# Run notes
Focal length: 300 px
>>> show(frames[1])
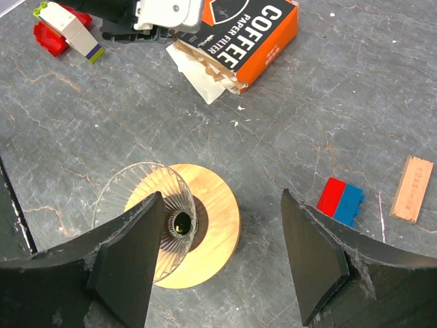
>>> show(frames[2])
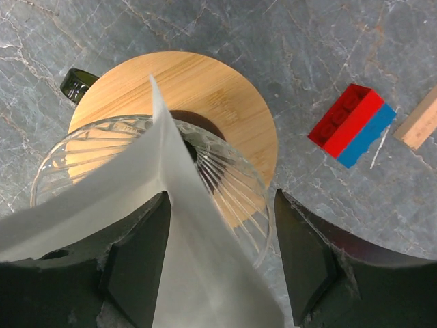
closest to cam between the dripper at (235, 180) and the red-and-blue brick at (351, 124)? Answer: The dripper
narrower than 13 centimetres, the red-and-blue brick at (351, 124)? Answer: Yep
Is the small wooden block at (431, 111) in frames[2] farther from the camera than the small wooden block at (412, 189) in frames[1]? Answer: Nope
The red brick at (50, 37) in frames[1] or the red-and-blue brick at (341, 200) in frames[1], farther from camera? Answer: The red brick
